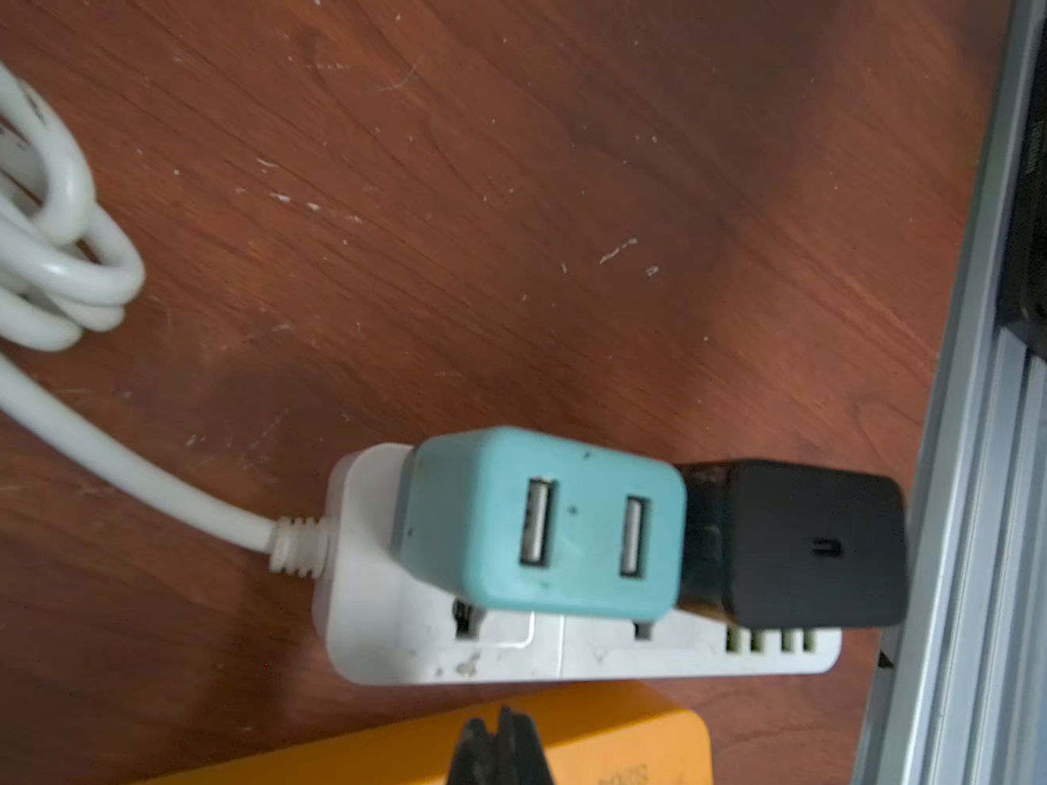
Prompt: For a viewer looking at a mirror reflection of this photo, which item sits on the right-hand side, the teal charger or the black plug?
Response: the teal charger

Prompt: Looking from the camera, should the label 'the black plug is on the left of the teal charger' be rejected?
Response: yes

